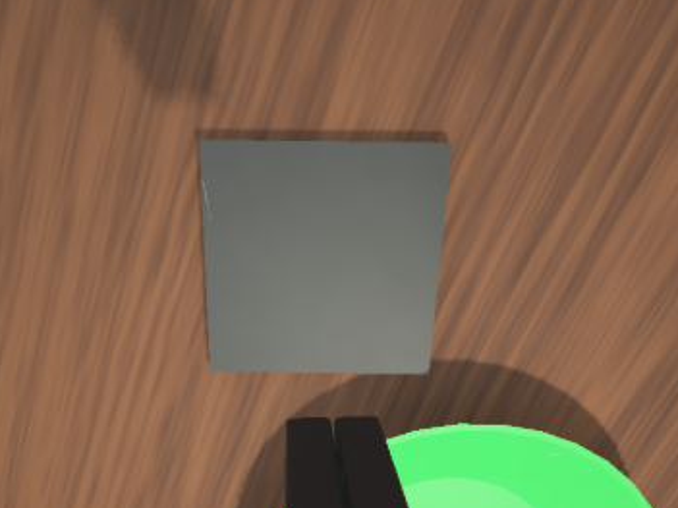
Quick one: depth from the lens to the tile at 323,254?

Depth: 20.2 cm.

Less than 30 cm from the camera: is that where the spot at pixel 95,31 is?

yes

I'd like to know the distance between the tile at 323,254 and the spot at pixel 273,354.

Best guess: 4.8 cm.

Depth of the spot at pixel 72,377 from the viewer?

The camera is 20.9 cm from the spot at pixel 72,377.

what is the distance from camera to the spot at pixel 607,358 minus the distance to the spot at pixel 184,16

Around 3.7 cm deeper.

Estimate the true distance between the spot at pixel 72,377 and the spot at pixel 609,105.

The distance is about 24.2 cm.

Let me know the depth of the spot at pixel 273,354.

Estimated at 20.9 cm.

